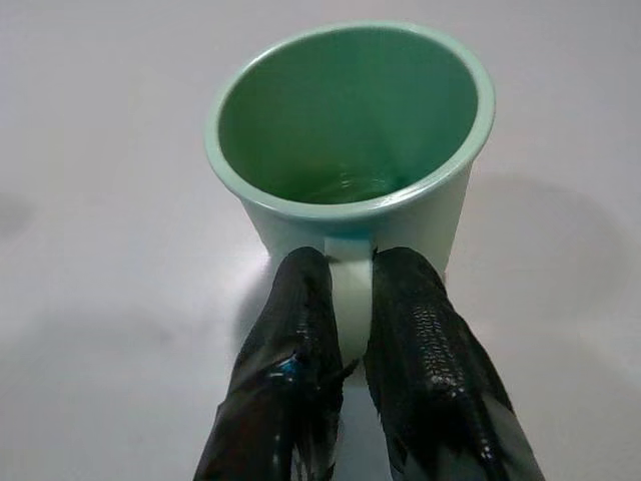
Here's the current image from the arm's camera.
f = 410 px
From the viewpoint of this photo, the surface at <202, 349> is 17.3 cm away.
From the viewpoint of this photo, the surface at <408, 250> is 9.4 cm away.
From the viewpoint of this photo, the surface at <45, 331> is 18.2 cm away.
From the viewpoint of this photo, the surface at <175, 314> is 18.1 cm away.
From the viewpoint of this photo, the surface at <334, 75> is 14.2 cm away.
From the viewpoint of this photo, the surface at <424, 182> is 9.3 cm away.
